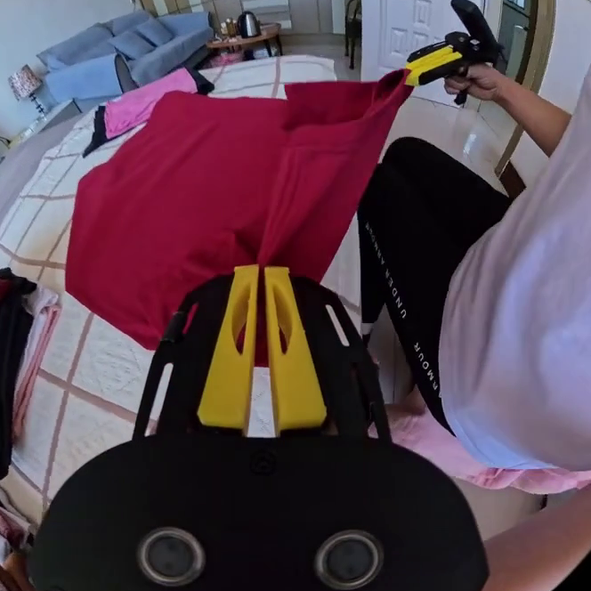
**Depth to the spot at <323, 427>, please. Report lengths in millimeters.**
about 67 millimeters

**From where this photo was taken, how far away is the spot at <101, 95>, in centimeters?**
about 109.5 centimeters

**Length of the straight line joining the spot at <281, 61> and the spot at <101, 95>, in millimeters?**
about 1692 millimeters

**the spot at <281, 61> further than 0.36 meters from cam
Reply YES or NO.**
YES

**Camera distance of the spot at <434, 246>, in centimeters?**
about 38.0 centimeters

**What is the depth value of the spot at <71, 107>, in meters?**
about 1.056 meters

